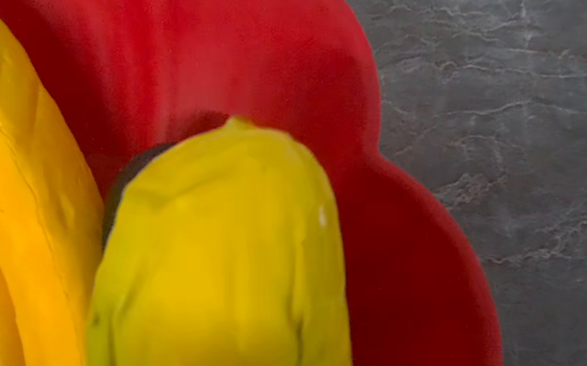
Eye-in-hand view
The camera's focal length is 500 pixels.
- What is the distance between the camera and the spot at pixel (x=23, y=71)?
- I'd estimate 5.9 inches.
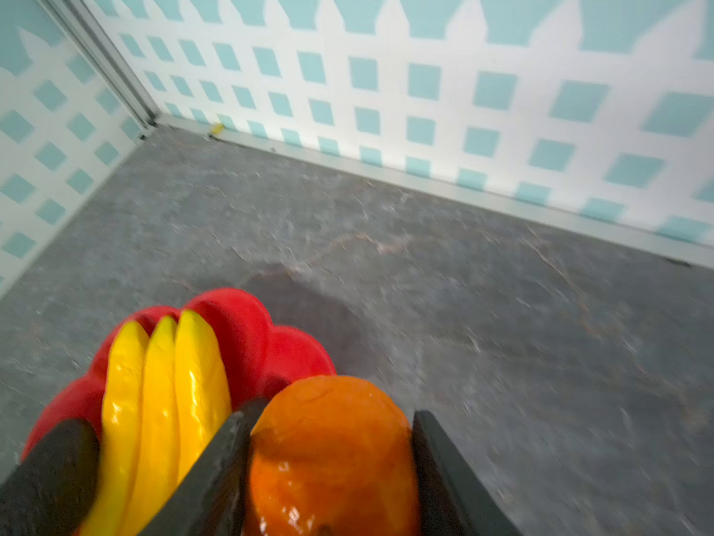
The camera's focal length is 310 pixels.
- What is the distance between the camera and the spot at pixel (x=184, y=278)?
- I'd estimate 13.1 inches.
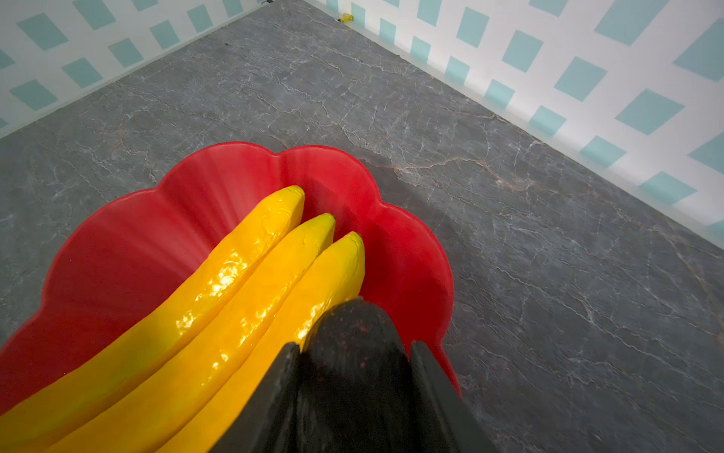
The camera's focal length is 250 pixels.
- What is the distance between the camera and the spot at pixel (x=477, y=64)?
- I'd estimate 11.9 inches.
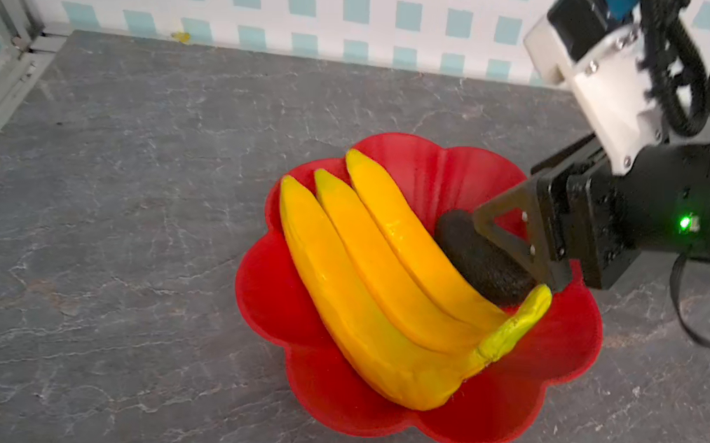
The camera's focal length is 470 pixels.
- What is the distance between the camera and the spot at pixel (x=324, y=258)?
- I'd estimate 13.1 inches.
